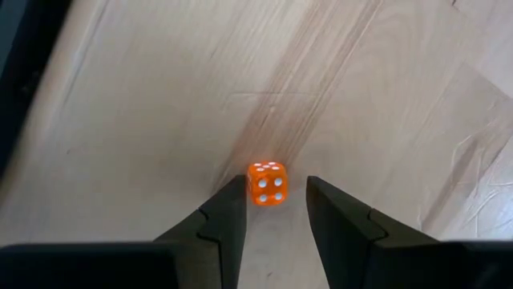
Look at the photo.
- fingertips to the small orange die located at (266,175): 15 millimetres
